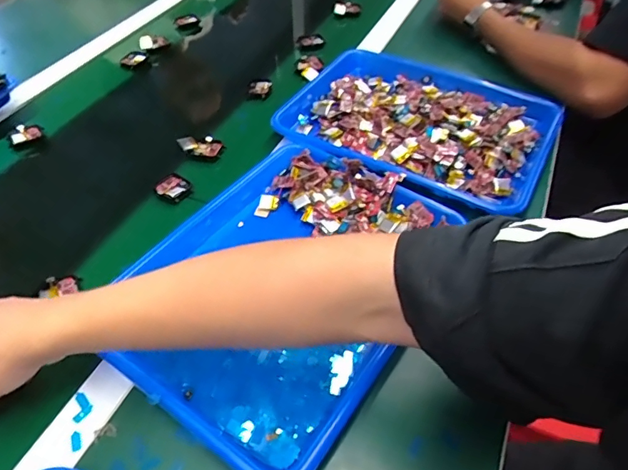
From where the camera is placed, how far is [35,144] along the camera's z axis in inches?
25.00

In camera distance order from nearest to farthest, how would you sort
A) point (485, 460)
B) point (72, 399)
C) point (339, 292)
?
point (339, 292) < point (485, 460) < point (72, 399)

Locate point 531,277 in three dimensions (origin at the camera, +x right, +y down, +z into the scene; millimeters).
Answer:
(118, 23, 256)

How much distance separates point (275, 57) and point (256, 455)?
140.1 centimetres

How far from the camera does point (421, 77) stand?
0.696 metres

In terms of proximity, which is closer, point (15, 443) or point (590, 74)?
point (15, 443)

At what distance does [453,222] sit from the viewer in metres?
0.487

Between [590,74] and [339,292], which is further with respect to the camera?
[590,74]

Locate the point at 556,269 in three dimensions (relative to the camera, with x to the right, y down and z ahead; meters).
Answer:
(0.130, 0.019, 0.253)

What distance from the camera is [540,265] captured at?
10.05 inches

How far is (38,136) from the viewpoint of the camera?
2.080 ft

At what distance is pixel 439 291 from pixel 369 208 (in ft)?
0.747

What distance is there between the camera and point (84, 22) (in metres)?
1.154

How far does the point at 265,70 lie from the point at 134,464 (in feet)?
4.540

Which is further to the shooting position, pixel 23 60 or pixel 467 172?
pixel 23 60

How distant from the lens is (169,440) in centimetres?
37.4

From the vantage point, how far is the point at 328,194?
528 millimetres

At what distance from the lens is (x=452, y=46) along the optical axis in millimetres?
810

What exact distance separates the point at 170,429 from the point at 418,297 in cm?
23.5

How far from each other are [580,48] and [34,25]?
3.995 feet

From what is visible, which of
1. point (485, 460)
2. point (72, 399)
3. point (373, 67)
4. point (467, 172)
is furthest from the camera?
point (373, 67)

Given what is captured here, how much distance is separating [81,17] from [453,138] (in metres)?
1.014

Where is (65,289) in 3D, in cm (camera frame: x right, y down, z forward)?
(-24.8, 5.4, 47.2)
